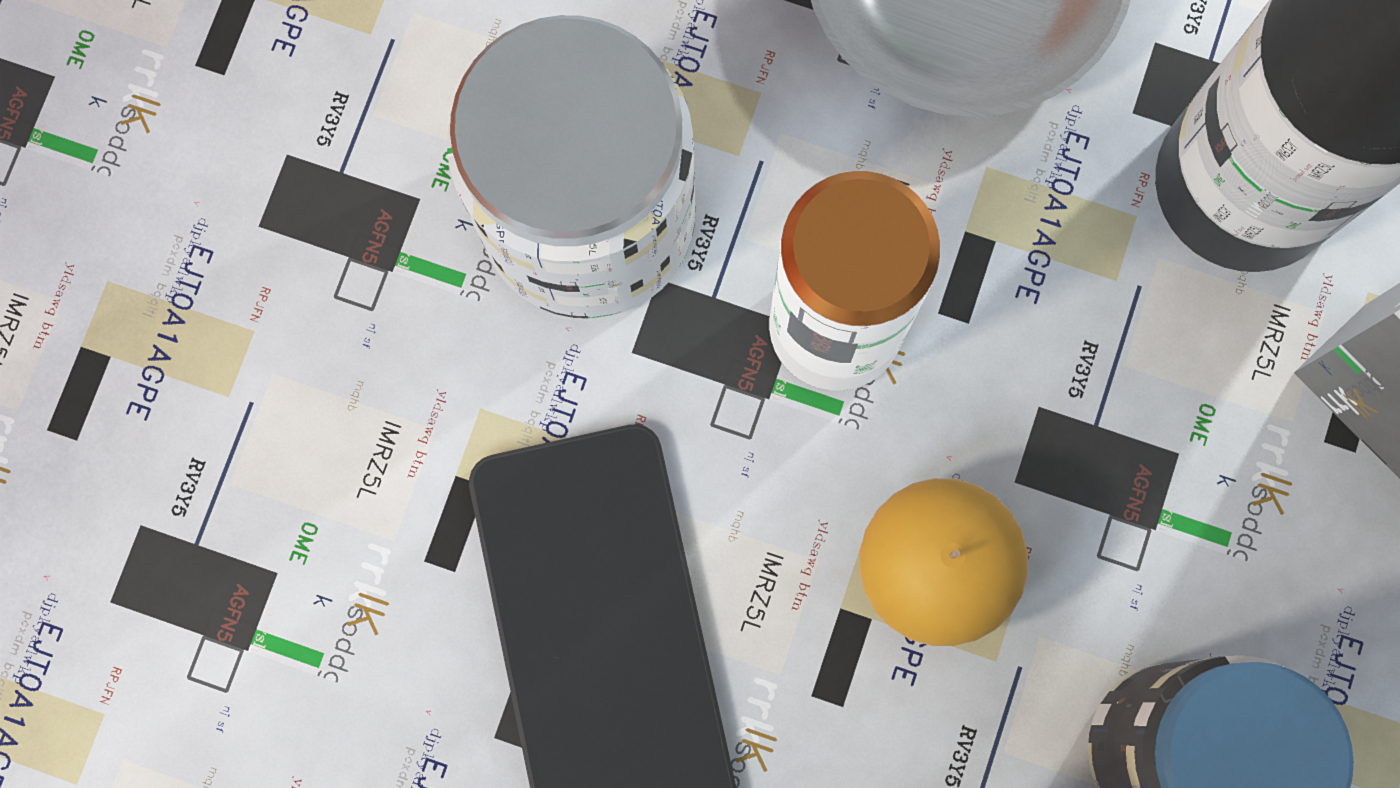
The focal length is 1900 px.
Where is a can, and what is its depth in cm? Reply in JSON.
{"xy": [851, 278], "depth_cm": 62.4}
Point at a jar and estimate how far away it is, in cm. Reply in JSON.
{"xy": [575, 165], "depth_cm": 64.4}
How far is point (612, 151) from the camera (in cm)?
64.5
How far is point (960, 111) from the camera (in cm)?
74.4
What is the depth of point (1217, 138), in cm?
67.8
